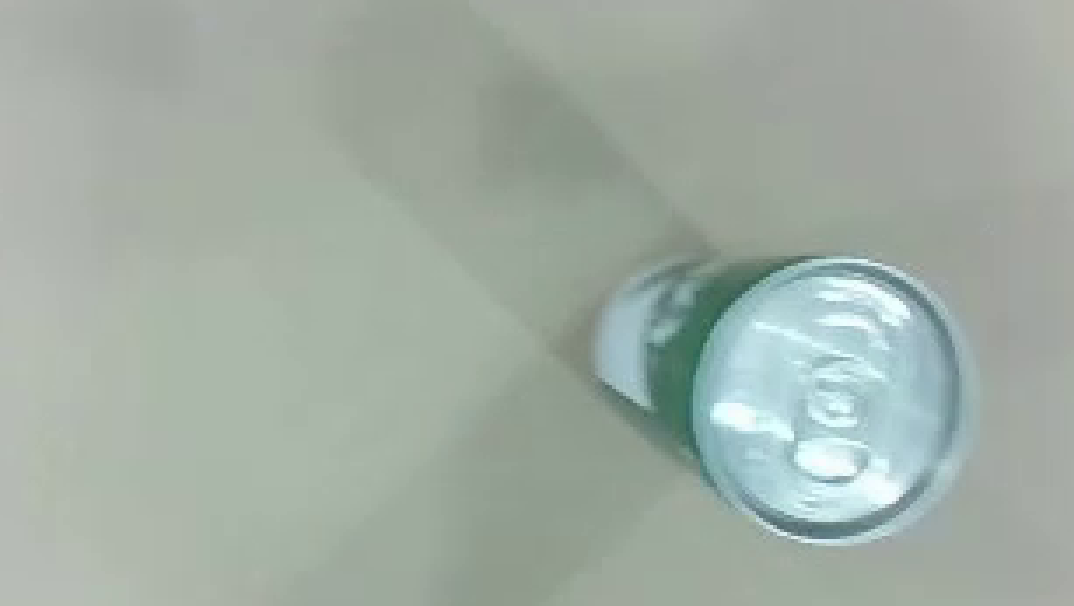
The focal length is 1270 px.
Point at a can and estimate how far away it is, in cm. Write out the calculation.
Location: (806, 380)
Edge pixels: (785, 260), (785, 534)
Span in the image = 534 - 260 = 274 px
Real span: about 4.8 cm
Depth = focal length * real span / span in the image = 1270 * 4.8 / 274 = 22.2 cm
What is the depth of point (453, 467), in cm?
35.1
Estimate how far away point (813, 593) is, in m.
0.37
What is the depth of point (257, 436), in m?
0.34
